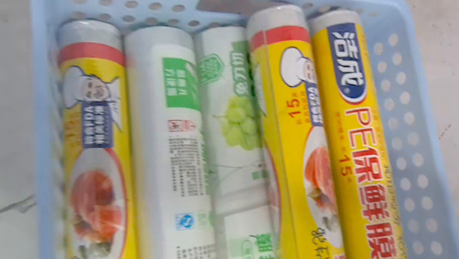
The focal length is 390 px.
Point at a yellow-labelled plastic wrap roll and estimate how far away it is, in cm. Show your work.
Pixel: (286, 85)
Endpoints: (280, 252), (342, 244)
Apparent size = sqrt((342 - 280)**2 + (252 - 244)**2) = 63 px
Actual size ~ 3.8 cm
Distance from the camera = focal length * actual size / apparent size = 390 * 3.8 / 63 = 23.5 cm
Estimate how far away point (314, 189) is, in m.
0.23
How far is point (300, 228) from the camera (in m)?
0.23
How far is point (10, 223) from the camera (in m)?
0.24
